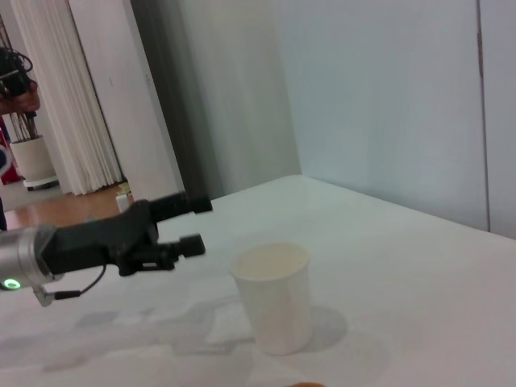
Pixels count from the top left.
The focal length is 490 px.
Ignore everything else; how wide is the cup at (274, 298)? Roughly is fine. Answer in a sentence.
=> To grasp the cup at (274, 298), the gripper must open about 2 inches.
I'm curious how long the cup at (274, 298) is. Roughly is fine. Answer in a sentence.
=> Along its longest axis, the cup at (274, 298) measures 4 inches.
